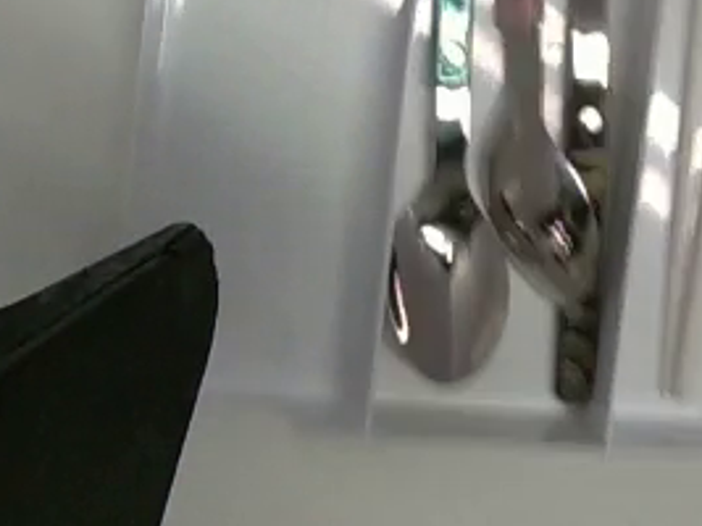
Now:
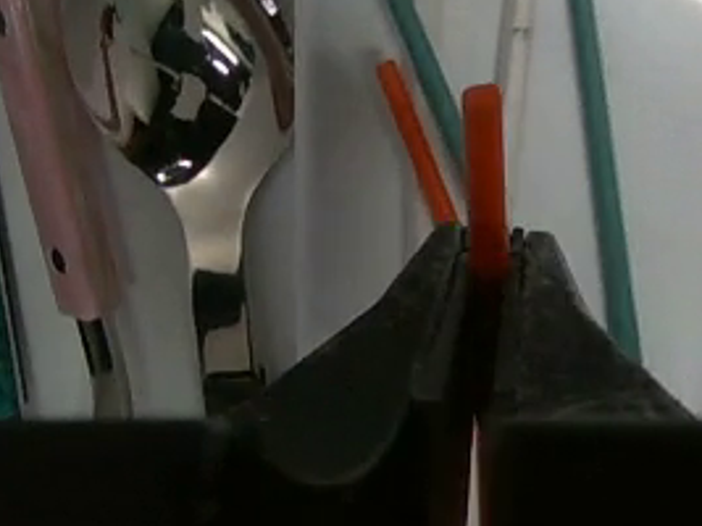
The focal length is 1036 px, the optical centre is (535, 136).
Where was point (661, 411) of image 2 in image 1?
on the gripper
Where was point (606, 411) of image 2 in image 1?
on the gripper
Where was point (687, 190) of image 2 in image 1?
out of view
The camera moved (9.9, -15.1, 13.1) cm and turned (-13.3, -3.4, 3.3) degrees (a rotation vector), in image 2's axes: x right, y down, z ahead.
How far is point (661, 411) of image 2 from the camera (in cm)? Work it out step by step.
Match in image 1: it moves with the camera, so can't triangulate
Estimated depth: about 8.2 cm
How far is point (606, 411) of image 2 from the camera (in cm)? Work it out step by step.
Match in image 1: it moves with the camera, so can't triangulate
Estimated depth: about 8.2 cm
